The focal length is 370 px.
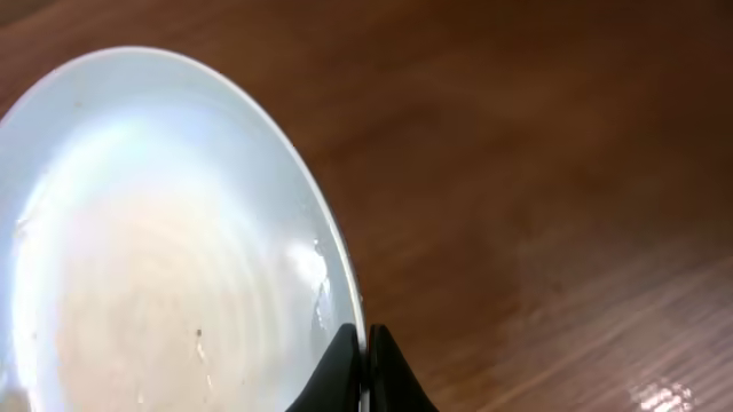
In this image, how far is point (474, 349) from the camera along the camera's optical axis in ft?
0.907

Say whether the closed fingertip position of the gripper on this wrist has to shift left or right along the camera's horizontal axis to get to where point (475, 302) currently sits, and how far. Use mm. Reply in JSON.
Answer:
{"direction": "right", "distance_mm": 86}

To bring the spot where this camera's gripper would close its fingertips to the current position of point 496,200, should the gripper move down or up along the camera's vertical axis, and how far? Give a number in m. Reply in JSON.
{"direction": "up", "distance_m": 0.038}

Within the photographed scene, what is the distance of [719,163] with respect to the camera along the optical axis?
0.299 meters

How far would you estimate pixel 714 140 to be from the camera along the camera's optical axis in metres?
0.303

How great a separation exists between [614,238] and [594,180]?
49mm

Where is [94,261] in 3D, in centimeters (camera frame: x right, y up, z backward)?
(-10.1, -2.2, -13.9)

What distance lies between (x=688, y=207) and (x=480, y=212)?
0.165 meters

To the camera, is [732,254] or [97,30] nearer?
[732,254]

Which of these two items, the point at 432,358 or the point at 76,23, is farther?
the point at 76,23

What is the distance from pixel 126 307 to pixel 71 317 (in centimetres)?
2.3

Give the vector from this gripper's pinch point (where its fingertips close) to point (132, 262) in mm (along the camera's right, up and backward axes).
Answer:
(-86, 13, -42)

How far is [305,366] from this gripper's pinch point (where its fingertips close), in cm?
3.0

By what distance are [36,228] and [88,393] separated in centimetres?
6.7

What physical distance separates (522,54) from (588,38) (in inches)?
2.41

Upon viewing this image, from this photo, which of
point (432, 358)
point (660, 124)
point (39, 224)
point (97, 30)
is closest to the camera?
point (39, 224)

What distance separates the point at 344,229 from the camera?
30.0 centimetres

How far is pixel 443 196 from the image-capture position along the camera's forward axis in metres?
0.303

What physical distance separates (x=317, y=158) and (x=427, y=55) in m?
0.136

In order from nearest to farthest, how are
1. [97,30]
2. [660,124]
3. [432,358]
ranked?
[432,358], [660,124], [97,30]

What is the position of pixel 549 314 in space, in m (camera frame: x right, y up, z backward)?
(0.141, -0.083, -0.280)

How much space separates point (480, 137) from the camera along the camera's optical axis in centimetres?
31.2

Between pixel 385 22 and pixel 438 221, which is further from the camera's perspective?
pixel 385 22

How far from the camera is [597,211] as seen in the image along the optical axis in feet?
0.967

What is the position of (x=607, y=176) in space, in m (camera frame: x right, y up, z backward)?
(0.199, 0.023, -0.300)

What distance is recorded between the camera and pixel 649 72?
1.046ft

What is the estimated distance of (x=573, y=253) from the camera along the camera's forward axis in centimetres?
28.8
